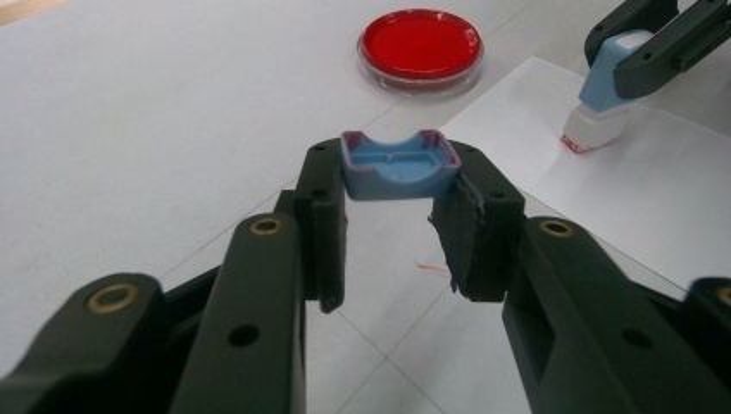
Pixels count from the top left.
delta depth pixel (187, 159) vs the stamp at pixel (604, 107) (millimeters)? Reply in plain English.
The distance from the camera to pixel (187, 159) exceeds that to the stamp at pixel (604, 107) by 28 mm.
Figure out whether pixel (250, 194) or pixel (490, 364) is nearer the camera. Reply in plain English.
Of pixel (490, 364) and pixel (250, 194), the camera is closer to pixel (490, 364).
I need to know which is nearer the camera, pixel (164, 33) or pixel (583, 204). Reply in plain English.
Out of pixel (164, 33) and pixel (583, 204), closest to the camera is pixel (583, 204).
